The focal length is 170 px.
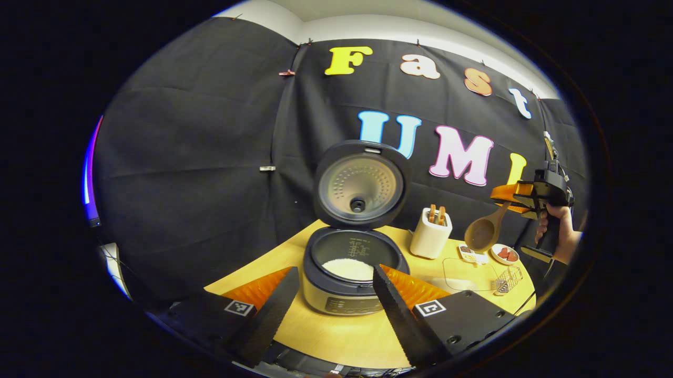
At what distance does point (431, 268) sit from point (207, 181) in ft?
3.367

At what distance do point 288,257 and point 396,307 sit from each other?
0.515 metres

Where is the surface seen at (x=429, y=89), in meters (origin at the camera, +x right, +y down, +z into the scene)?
(0.508, -0.639, 0.636)

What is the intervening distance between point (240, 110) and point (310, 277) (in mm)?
904

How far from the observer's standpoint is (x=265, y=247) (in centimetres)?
104.6

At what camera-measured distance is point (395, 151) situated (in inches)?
12.89

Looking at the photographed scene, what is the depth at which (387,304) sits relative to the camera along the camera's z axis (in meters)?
0.089

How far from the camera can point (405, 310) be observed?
0.065m

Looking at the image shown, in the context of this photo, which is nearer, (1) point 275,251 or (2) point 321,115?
(1) point 275,251

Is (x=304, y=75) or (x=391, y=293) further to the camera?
(x=304, y=75)

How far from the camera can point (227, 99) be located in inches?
22.54

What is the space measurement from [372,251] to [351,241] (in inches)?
2.71

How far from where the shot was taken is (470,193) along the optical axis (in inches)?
26.86

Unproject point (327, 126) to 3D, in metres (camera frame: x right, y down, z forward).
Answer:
(-0.050, -0.435, 0.899)

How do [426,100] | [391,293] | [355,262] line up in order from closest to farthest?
[391,293], [355,262], [426,100]

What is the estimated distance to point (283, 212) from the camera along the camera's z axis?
3.446 feet

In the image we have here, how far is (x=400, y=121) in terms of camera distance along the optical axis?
753 mm

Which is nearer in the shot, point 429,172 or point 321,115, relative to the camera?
point 429,172

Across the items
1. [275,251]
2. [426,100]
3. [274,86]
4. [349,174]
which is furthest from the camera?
[274,86]

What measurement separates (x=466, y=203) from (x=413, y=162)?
0.398 meters

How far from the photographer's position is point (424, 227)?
0.544m

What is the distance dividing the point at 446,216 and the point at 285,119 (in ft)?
3.566

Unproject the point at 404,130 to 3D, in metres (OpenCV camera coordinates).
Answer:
(0.351, -0.366, 0.755)
